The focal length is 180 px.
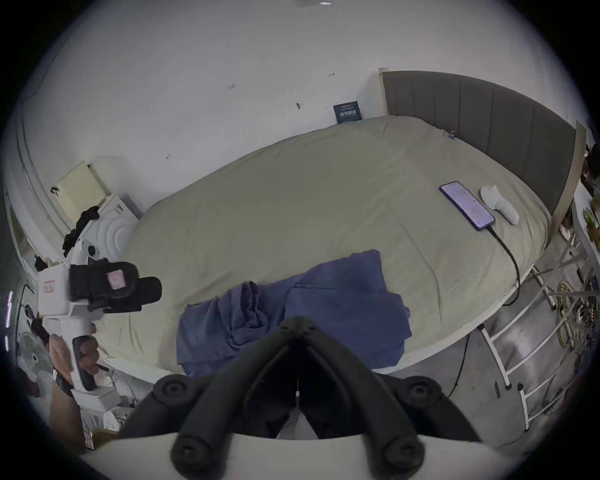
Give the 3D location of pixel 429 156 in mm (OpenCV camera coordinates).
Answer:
(424, -275, 440)

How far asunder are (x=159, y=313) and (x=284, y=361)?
1.642ft

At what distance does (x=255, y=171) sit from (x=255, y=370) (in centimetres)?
79.3

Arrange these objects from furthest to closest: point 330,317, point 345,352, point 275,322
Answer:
1. point 275,322
2. point 330,317
3. point 345,352

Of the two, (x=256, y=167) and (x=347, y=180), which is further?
(x=256, y=167)

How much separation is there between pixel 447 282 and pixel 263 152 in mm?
1012

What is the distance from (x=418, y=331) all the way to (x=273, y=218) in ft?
1.341

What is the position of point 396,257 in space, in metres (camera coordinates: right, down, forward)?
(0.176, 0.032, 0.294)

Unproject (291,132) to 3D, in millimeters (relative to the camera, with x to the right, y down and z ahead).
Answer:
(-57, -710, 1036)

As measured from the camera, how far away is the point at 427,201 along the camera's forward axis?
13.78 inches

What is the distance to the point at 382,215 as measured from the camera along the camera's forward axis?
1.202ft

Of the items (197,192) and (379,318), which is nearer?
(379,318)

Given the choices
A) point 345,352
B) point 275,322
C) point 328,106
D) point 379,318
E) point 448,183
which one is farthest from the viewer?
point 328,106

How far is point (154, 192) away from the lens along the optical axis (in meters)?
1.129

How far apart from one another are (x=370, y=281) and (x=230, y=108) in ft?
3.937

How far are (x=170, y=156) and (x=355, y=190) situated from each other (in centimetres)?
130.3

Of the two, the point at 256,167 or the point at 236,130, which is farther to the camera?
the point at 236,130

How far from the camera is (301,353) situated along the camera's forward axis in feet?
0.259

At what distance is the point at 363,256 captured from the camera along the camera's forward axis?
280mm

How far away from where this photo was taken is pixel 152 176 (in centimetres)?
103.2

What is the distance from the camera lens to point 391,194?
399mm

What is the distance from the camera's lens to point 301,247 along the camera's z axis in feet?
1.236

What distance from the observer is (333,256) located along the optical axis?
0.338 meters
